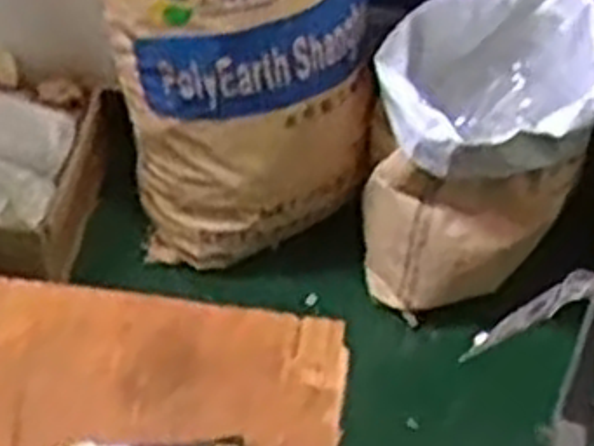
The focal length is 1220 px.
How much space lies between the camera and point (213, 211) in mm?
1802

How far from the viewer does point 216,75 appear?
64.36 inches

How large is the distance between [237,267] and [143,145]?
26.1cm

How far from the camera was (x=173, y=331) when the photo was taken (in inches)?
41.57

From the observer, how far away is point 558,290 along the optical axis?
107.6 cm

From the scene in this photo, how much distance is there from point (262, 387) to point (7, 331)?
21.6 centimetres

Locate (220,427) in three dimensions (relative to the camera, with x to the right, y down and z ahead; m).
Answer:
(-0.064, 0.170, 1.011)

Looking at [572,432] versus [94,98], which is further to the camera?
[94,98]

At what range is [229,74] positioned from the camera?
1633 mm

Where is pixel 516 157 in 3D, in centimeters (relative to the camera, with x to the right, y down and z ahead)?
(29.2, -8.7, 160.7)

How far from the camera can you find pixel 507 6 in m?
1.778

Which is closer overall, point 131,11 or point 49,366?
point 49,366

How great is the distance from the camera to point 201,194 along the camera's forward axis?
1.776 metres

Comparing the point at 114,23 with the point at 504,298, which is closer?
the point at 114,23

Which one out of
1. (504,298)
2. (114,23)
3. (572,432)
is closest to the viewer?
(572,432)

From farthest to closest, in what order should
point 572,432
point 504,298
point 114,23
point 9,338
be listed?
point 504,298 → point 114,23 → point 572,432 → point 9,338

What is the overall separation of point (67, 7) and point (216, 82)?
334 mm

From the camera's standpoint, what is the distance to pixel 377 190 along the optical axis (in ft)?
5.837

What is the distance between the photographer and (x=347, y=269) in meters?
1.851

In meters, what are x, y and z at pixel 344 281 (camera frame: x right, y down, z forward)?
(0.072, 0.089, 1.860)

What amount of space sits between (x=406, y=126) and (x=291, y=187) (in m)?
0.220

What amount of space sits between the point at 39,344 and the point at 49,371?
0.027 m

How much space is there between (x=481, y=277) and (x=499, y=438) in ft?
0.779
